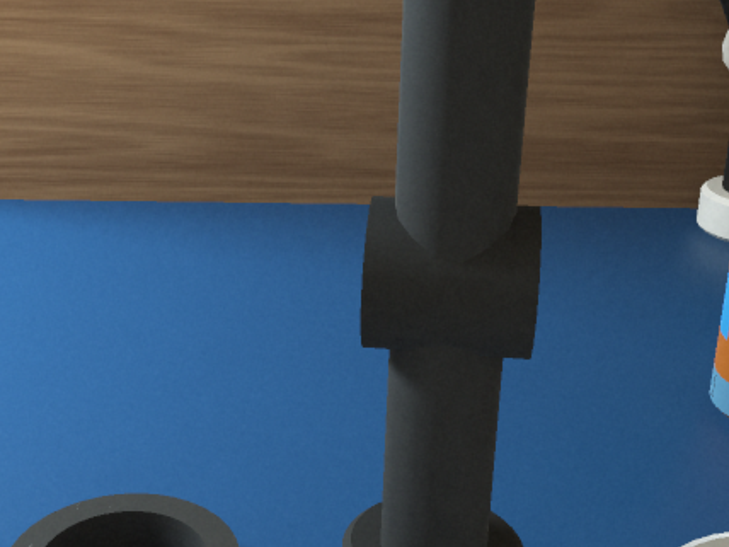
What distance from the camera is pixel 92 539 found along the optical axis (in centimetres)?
59.8

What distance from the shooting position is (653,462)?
27.43 inches

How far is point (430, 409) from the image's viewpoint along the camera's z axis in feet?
1.683

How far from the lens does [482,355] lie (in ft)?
1.654

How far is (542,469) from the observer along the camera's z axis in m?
0.687

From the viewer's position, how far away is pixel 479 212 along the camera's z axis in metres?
0.475

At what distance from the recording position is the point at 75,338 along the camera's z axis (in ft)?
2.651

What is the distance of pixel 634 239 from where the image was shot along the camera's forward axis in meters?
0.991
